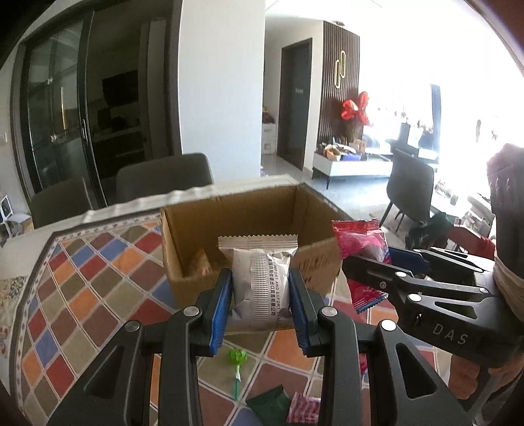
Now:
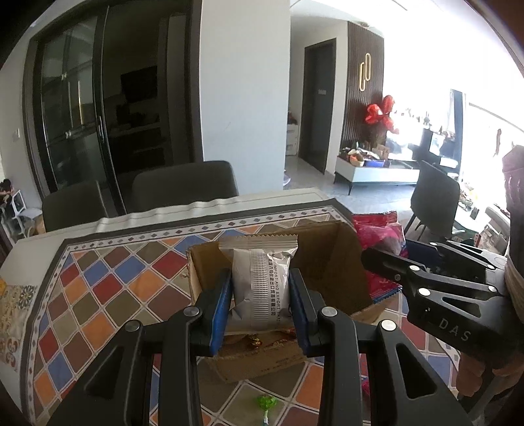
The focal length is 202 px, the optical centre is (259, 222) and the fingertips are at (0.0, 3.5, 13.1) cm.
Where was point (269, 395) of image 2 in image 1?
[240, 350]
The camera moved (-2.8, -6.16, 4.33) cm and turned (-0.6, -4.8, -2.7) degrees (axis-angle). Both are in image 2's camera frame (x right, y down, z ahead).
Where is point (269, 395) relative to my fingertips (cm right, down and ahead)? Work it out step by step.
Match in image 1: (240, 350)
Lens distortion: too large to triangulate
Depth ≈ 20.5 cm
Right of the camera ≈ 1.4 cm
Down from the camera ≈ 24.2 cm
Offset = (right, down, depth) - fingertips = (1.4, 24.2, 20.5) - (0.0, 3.5, 13.1) = (1.4, 20.7, 7.4) cm
Between the fingers? no
